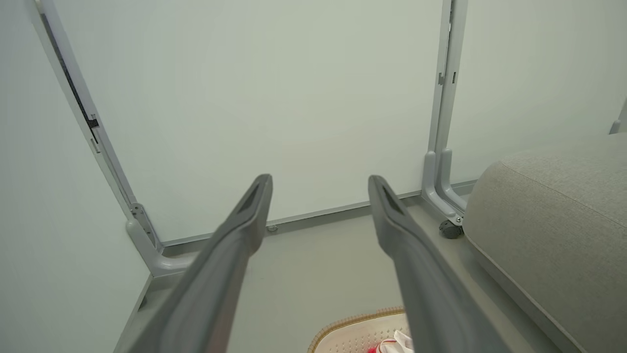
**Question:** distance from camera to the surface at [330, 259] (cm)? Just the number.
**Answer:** 74.2

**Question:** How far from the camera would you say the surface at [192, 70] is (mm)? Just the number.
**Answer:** 585

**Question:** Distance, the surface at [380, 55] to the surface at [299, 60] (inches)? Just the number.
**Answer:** 9.1

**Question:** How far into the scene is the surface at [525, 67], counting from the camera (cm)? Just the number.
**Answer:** 77.0

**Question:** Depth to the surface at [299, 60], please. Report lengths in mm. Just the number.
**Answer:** 630

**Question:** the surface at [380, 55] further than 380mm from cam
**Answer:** Yes.

